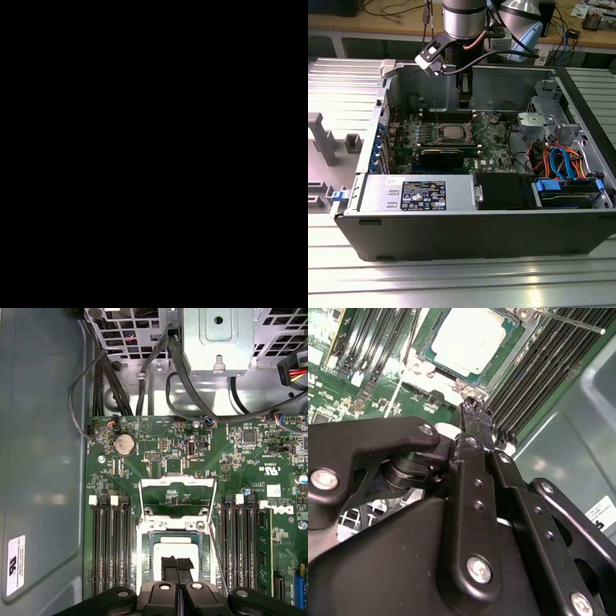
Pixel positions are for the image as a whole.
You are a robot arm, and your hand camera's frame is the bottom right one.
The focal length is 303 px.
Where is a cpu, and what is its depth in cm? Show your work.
Location: (468, 335)
Edges: (450, 369), (487, 308)
Apparent size = √((487 − 450)² + (369 − 308)²) = 71 px
Physical size ≈ 4.9 cm
Distance from the camera = focal length × physical size / apparent size = 303 × 4.9 / 71 = 20.9 cm
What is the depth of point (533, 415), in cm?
25.2
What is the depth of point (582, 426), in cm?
21.2
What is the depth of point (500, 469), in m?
0.119
